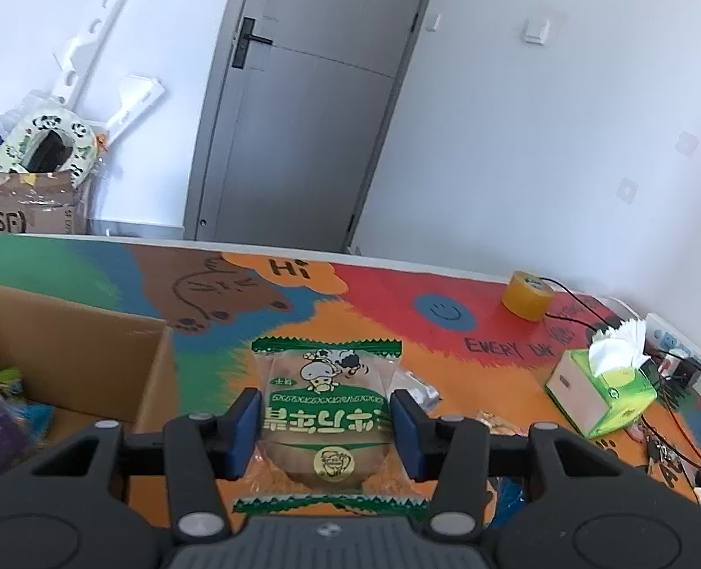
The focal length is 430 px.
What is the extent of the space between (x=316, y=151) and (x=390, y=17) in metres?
0.739

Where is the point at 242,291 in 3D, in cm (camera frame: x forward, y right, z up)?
(47.5, -12.2, -0.7)

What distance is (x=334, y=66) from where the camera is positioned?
1.747m

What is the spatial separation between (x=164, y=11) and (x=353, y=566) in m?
1.897

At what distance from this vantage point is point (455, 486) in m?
0.071

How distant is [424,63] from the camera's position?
5.558 feet

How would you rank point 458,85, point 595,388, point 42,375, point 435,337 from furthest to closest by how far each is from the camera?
point 458,85 → point 435,337 → point 595,388 → point 42,375

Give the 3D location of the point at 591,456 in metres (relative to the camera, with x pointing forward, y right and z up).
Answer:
(0.079, 0.054, -0.037)

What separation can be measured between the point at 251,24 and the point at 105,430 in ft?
6.100

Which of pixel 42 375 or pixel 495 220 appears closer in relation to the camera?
pixel 42 375

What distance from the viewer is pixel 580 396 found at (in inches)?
16.71

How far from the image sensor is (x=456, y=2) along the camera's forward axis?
1.477 meters

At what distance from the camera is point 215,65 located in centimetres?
156.6

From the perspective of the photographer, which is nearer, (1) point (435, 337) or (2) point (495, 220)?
(1) point (435, 337)

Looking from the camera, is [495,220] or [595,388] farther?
[495,220]

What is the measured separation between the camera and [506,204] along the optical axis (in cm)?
123.8

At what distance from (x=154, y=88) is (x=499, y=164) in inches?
51.10

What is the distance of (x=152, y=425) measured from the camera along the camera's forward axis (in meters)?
0.185

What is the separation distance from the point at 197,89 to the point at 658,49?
5.431 feet

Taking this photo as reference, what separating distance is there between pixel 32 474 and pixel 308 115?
1952 mm

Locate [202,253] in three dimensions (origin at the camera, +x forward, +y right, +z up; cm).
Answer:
(52.5, -18.7, 4.1)

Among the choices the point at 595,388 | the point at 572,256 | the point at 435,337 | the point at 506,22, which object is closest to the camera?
the point at 595,388

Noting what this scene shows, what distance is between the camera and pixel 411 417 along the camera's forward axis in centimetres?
11.7
